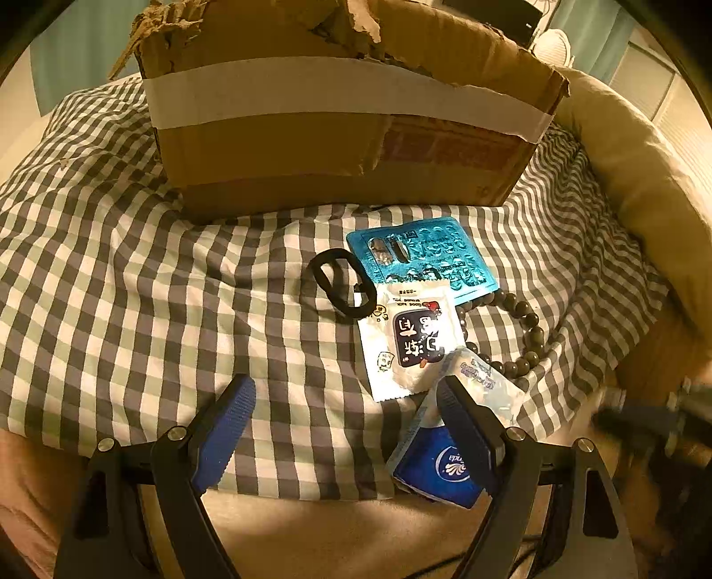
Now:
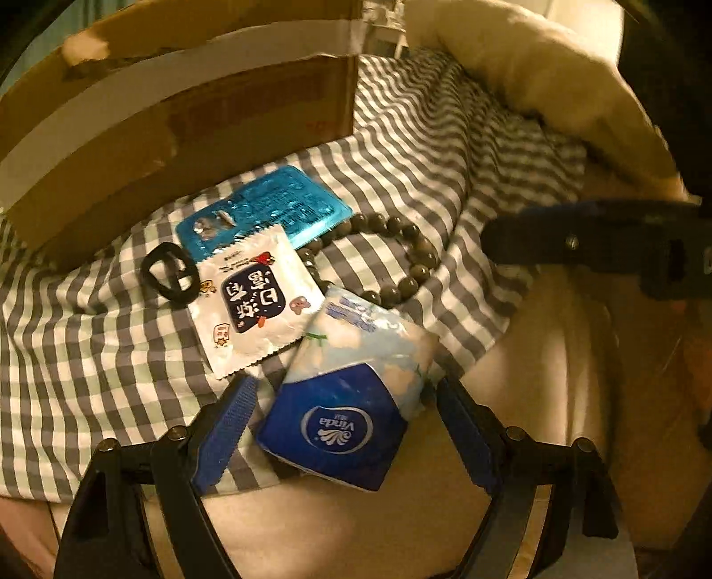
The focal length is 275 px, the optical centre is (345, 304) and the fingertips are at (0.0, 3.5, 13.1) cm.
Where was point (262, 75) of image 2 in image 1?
[473, 134]
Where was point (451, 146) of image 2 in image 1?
[570, 246]
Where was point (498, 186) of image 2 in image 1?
[596, 298]
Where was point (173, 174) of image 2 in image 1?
[359, 181]
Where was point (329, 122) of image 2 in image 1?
[493, 190]
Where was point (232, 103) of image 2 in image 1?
[440, 145]
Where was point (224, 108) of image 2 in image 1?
[432, 146]
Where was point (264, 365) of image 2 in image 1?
[414, 400]
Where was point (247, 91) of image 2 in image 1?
[455, 141]
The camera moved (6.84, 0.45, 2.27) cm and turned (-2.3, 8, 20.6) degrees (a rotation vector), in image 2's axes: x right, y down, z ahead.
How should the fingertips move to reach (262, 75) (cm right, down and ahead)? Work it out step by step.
Match in image 1: (473, 134)
Lens distortion: too large to triangulate
Depth by eye ~ 11.7 cm
Right of the camera ~ -5.1 cm
Down from the camera ~ -13.8 cm
From the fingertips = (right, down, depth) - fingertips = (-5.1, -13.8, 11.7) - (0.0, 3.5, 13.1) = (-5.1, -17.3, -1.4) cm
Between the fingers? no
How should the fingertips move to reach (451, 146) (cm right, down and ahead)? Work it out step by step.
Match in image 1: (570, 246)
Lens distortion: too large to triangulate
Depth by eye ~ 20.7 cm
Right of the camera ~ 9.7 cm
Down from the camera ~ -14.5 cm
From the fingertips = (right, down, depth) - fingertips = (9.7, -14.5, 20.7) - (0.0, 3.5, 13.1) = (9.7, -18.0, 7.6) cm
Between the fingers? no
